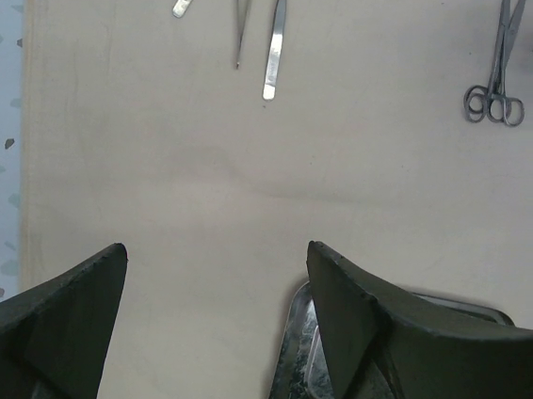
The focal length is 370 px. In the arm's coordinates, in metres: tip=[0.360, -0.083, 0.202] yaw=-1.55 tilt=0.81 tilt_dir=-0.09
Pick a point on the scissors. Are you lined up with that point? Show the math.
Scissors: pixel (492, 93)
Where the gripper would land if lowered vertically: (202, 205)
Error right in the image: about 0.287 m
Error up in the image: about 0.109 m
Image right, in the arm's axes = (cos(yaw), sin(yaw)) = (cos(-1.55), sin(-1.55)) = (0.021, -1.000)
Image up, in the arm's axes = (-sin(yaw), cos(yaw)) = (1.000, 0.021)
Move = error right * image right + error up * image up = 0.287 * (0.021, -1.000) + 0.109 * (1.000, 0.021) = (0.115, -0.285) m
Target = tip + move = (0.360, -0.083) + (0.115, -0.285) = (0.475, -0.368) m
Length of the move = sqrt(0.115^2 + (-0.285)^2) = 0.307 m
Lined up (within 0.02 m)? 0.307 >= 0.02, so no
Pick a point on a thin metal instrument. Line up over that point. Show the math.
Thin metal instrument: pixel (272, 70)
Where the gripper would land if lowered vertically: (202, 205)
Error right in the image: about 0.064 m
Error up in the image: about 0.123 m
Image right, in the arm's axes = (cos(yaw), sin(yaw)) = (cos(-1.55), sin(-1.55)) = (0.021, -1.000)
Image up, in the arm's axes = (-sin(yaw), cos(yaw)) = (1.000, 0.021)
Move = error right * image right + error up * image up = 0.064 * (0.021, -1.000) + 0.123 * (1.000, 0.021) = (0.124, -0.061) m
Target = tip + move = (0.360, -0.083) + (0.124, -0.061) = (0.484, -0.144) m
Length of the move = sqrt(0.124^2 + (-0.061)^2) = 0.138 m
Already lined up (within 0.02 m)? 0.138 >= 0.02, so no
